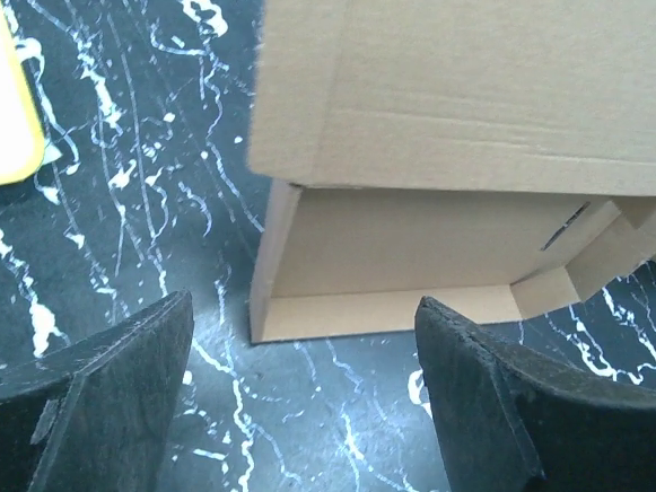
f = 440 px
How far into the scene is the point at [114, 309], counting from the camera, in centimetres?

25.2

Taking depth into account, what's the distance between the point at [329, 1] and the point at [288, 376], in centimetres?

21.2

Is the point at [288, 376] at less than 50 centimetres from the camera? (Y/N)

Y

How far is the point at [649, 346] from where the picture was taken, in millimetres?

362

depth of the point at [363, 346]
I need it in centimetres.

29.1

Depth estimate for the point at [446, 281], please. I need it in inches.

12.3

